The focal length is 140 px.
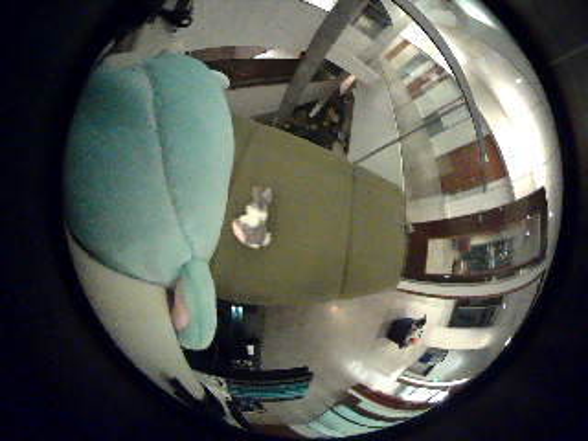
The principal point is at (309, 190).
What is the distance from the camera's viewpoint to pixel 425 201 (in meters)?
1.69

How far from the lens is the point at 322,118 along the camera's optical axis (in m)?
5.81

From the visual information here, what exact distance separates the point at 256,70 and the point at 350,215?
16.401 feet

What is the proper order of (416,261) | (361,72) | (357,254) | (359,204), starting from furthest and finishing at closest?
(361,72), (416,261), (359,204), (357,254)

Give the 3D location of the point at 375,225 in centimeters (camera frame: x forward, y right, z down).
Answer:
(74.9, 37.5, 22.8)

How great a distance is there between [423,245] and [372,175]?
1.44 meters

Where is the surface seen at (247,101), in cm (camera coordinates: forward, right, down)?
(397.2, -221.9, -288.4)

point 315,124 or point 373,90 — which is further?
point 315,124

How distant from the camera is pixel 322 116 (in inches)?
229.18

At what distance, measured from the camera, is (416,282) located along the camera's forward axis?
114.8 centimetres

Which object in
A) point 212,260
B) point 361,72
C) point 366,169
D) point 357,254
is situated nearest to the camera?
point 212,260

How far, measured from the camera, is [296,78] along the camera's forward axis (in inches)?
156.34

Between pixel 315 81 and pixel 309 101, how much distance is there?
113.1 cm

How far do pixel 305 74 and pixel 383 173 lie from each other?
4057 millimetres

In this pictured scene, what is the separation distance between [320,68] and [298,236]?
6600 millimetres

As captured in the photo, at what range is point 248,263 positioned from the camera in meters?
0.42

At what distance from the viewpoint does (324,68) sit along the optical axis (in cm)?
474.2

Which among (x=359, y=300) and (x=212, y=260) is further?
(x=359, y=300)

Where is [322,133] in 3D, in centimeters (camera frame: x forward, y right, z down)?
(574.5, 45.5, -230.5)

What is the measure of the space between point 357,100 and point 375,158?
3.05 metres

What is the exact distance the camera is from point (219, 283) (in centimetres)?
35.8

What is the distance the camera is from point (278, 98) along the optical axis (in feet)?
15.50

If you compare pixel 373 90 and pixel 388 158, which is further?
pixel 373 90
